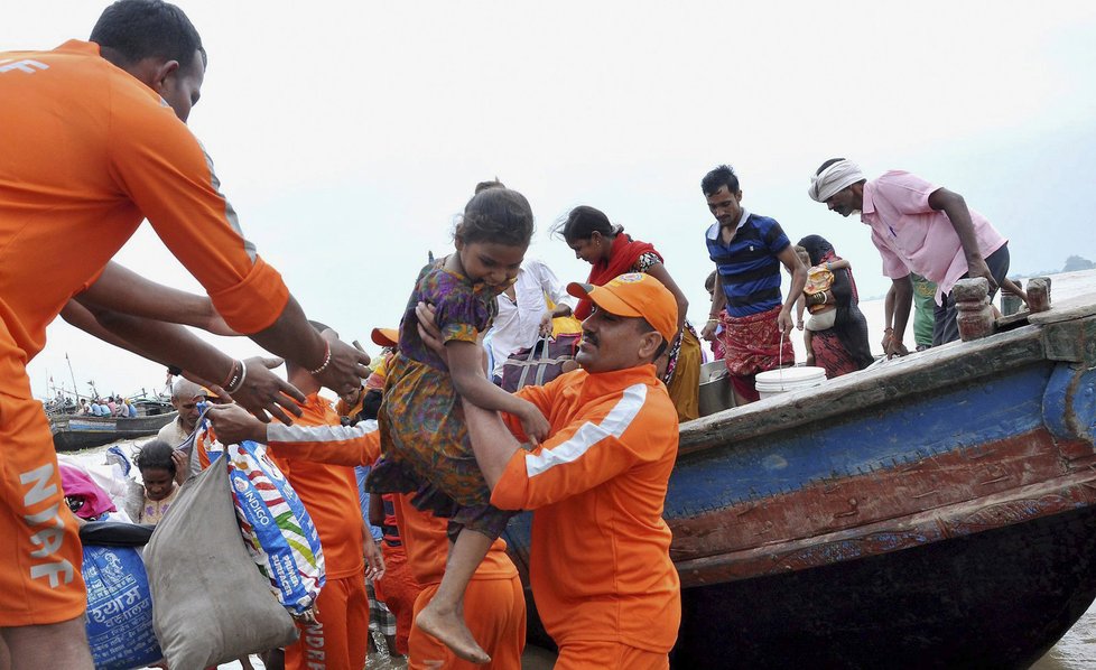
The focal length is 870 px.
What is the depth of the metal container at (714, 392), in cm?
592.6
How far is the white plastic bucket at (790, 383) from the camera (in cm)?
463.7
